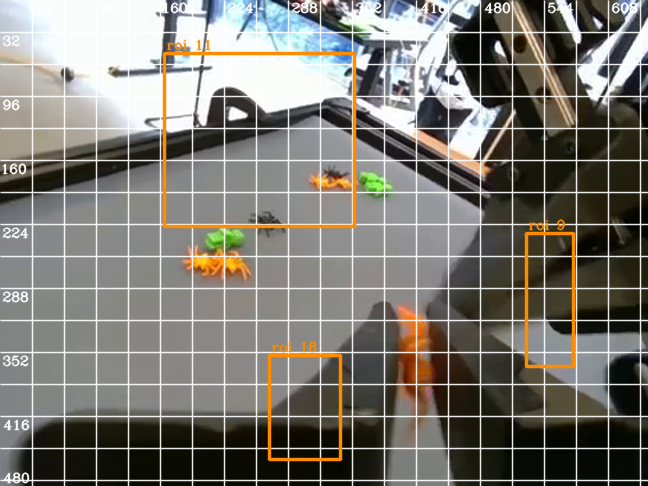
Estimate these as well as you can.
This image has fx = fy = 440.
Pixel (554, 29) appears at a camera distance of 0.151 meters.
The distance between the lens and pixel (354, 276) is 0.397 meters.
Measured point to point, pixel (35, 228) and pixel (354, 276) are 0.248 meters apart.
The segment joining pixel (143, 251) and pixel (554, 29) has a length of 0.305 meters.
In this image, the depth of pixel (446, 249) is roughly 0.482 meters.
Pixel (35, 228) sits 0.330 meters from the camera.
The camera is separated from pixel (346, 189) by 0.519 meters.
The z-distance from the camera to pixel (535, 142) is 0.165 meters.
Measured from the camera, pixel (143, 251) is 0.346 meters away.
